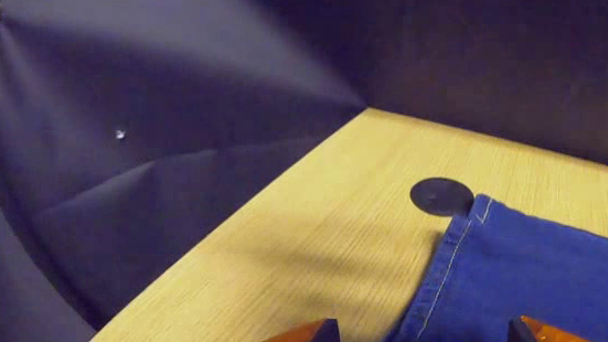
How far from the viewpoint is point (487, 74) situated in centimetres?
28.6

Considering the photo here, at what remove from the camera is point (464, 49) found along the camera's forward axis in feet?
0.919

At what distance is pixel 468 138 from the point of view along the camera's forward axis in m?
0.342

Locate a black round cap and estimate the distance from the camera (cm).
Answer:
(440, 194), 27.2 cm

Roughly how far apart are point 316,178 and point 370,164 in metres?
0.053

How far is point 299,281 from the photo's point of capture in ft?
0.720

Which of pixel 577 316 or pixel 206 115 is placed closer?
pixel 577 316

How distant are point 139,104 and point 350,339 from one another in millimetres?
363

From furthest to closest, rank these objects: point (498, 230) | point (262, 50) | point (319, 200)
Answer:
1. point (262, 50)
2. point (319, 200)
3. point (498, 230)

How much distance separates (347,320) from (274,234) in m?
0.095

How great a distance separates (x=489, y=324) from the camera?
0.536ft

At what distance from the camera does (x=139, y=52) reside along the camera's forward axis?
35.9 centimetres

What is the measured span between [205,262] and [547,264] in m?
0.239

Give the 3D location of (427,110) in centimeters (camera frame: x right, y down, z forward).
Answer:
(13.5, -7.7, 36.9)

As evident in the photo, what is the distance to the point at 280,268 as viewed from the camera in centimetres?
23.2

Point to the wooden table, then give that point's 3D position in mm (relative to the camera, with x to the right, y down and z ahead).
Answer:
(296, 234), at (-7, 52, 258)

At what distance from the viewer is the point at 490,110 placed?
317 mm

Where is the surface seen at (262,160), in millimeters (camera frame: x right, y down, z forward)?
(-55, -15, 455)

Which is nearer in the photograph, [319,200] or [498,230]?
[498,230]
